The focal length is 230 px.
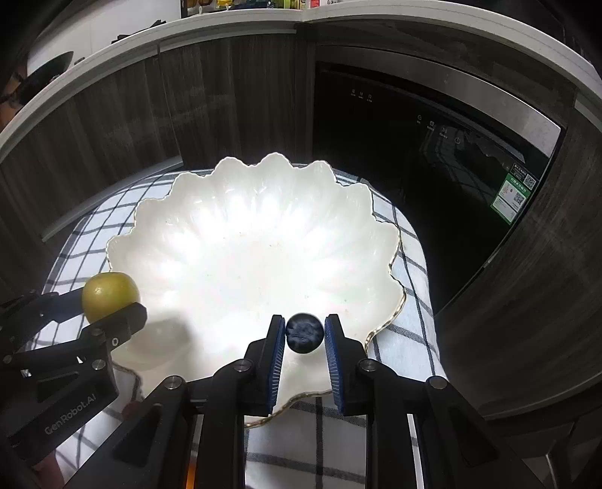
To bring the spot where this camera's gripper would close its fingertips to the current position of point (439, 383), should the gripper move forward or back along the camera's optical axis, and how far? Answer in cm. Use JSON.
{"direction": "back", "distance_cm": 7.1}

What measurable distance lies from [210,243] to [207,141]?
459mm

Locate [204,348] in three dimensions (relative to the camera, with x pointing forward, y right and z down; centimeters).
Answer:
(18.6, -9.0, 8.1)

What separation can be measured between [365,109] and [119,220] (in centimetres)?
54.2

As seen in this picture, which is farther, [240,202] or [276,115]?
[276,115]

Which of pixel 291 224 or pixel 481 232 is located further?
pixel 481 232

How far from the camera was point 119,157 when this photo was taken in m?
0.43

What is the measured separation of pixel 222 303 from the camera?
21.7 cm

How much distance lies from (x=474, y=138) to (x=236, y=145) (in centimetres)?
61.2

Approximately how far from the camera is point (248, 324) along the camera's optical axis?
204 millimetres

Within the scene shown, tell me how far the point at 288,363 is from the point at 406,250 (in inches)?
7.53

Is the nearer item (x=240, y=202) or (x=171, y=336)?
(x=171, y=336)

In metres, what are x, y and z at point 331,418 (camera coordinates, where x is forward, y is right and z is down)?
(0.154, 0.022, 0.128)

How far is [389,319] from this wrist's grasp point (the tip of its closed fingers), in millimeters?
57

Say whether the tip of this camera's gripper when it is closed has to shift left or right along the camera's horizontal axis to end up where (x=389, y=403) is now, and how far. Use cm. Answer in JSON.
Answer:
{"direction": "right", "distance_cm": 2.3}

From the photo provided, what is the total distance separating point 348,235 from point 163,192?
0.33 meters

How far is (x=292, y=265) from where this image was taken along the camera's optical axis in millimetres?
246

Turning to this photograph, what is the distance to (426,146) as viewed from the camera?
1.109 feet

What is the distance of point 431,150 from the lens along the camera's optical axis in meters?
0.33

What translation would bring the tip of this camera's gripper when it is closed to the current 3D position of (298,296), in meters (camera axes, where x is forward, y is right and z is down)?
(0.094, -0.006, -0.001)

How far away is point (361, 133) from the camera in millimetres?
476

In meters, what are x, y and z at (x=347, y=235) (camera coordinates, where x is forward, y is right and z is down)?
(0.236, 0.045, -0.025)

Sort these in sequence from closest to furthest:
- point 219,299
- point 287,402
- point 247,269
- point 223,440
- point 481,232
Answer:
point 223,440
point 287,402
point 219,299
point 247,269
point 481,232

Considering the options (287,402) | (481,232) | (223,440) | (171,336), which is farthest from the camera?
(481,232)

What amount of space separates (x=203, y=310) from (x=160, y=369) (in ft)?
0.26

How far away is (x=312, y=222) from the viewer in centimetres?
26.6

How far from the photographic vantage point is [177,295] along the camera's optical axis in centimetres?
22.1
